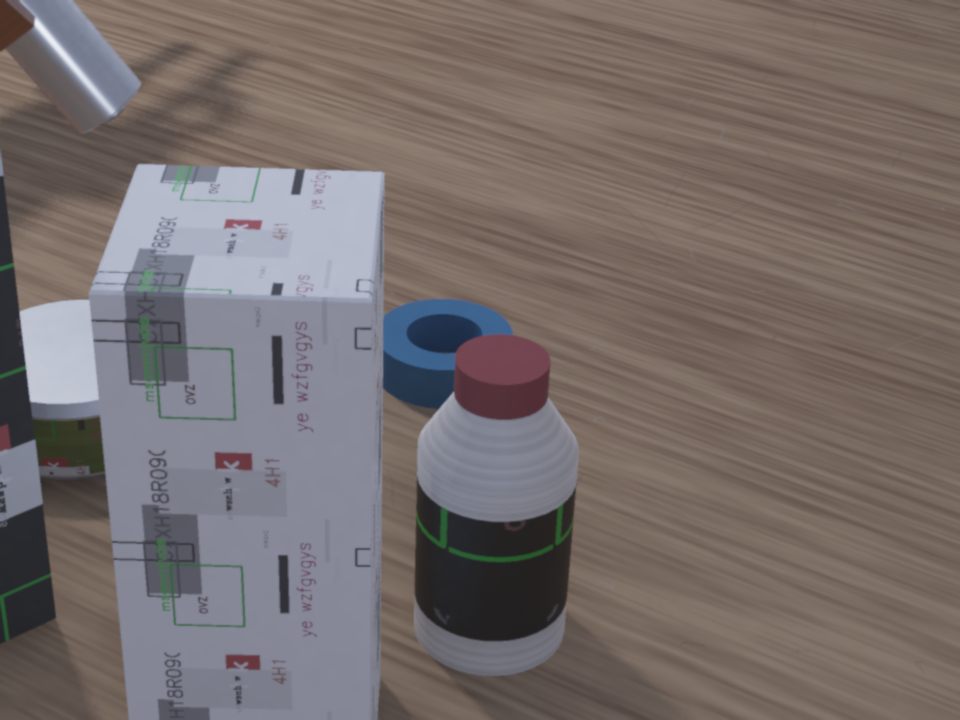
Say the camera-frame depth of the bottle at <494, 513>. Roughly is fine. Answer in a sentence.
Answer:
The estimated depth of the bottle at <494, 513> from the camera is 55 cm.
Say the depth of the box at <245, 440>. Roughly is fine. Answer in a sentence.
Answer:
The estimated depth of the box at <245, 440> from the camera is 44 cm.
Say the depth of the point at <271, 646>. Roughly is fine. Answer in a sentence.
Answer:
The estimated depth of the point at <271, 646> from the camera is 48 cm.
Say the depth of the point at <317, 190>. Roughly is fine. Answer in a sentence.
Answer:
The estimated depth of the point at <317, 190> from the camera is 47 cm.
